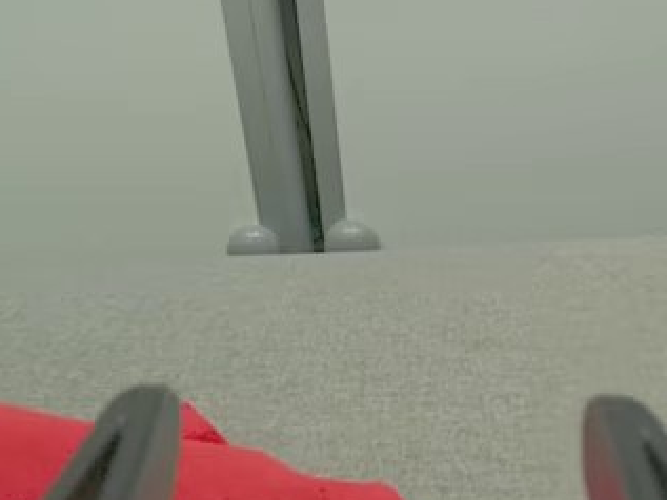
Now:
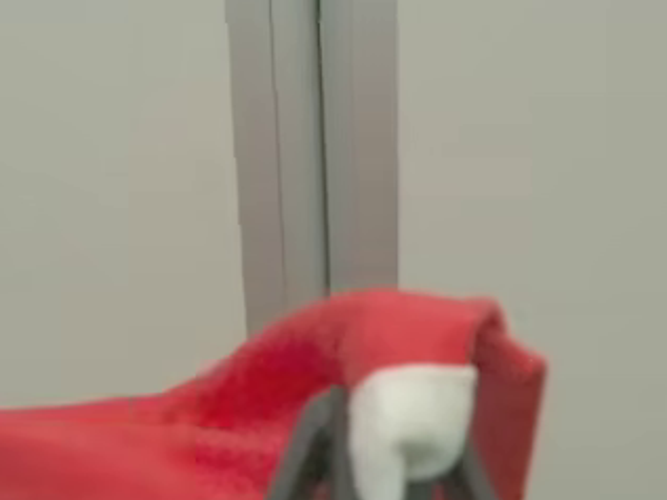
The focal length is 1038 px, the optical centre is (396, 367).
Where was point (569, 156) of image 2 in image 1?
out of view
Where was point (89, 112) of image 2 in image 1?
out of view
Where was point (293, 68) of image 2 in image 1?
out of view
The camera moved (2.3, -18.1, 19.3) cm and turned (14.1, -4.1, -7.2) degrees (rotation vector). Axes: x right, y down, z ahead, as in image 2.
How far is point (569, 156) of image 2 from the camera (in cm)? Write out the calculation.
Same point in image 1: out of view, so can't triangulate
Depth ≈ 41.8 cm
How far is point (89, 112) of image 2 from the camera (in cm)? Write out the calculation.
Same point in image 1: out of view, so can't triangulate
Depth ≈ 45.4 cm
